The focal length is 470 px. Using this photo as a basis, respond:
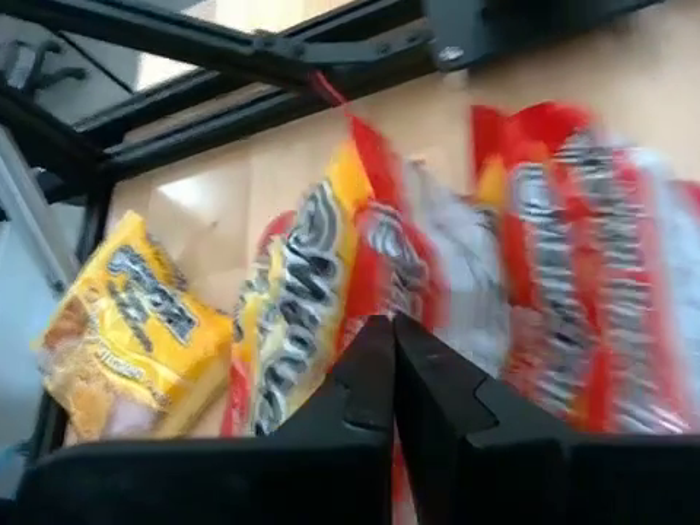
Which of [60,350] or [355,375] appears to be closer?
[355,375]

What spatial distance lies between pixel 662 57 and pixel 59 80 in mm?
2794

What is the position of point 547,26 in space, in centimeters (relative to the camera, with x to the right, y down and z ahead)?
(11.2, -13.4, 26.7)

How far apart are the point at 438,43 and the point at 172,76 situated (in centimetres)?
23.1

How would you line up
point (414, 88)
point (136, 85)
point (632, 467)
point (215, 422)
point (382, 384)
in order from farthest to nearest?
1. point (136, 85)
2. point (414, 88)
3. point (215, 422)
4. point (382, 384)
5. point (632, 467)

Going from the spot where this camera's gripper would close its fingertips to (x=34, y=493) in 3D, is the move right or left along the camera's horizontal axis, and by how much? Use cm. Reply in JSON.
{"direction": "left", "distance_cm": 3.5}

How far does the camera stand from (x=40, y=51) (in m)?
2.41

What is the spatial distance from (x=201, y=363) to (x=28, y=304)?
6.235ft

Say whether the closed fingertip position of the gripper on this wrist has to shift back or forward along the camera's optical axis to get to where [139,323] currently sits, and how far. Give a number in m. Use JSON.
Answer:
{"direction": "forward", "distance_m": 0.170}

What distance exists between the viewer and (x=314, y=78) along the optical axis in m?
0.31

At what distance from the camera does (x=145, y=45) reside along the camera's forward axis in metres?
0.28

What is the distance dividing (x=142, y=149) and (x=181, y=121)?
0.132 ft

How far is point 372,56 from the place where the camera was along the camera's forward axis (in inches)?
12.00

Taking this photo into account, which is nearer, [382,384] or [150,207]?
[382,384]

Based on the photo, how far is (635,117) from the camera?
24.7 centimetres

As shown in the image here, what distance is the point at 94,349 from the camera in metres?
0.29

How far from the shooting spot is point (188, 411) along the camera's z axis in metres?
0.27

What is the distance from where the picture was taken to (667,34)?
0.845 ft

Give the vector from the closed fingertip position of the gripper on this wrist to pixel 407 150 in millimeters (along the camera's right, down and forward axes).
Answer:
(25, -88, 187)

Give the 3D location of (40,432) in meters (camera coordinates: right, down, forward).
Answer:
(-0.216, 0.118, 0.329)

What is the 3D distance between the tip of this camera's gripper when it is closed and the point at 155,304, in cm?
21.0

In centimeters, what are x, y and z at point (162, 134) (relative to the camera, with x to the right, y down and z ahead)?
(-15.0, -10.2, 38.0)

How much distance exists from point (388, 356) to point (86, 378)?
0.26 meters

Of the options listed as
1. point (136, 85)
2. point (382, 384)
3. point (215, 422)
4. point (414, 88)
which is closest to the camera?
point (382, 384)

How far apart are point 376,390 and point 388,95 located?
0.28 meters

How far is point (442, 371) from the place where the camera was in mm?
77

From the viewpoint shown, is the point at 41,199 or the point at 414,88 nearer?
the point at 414,88
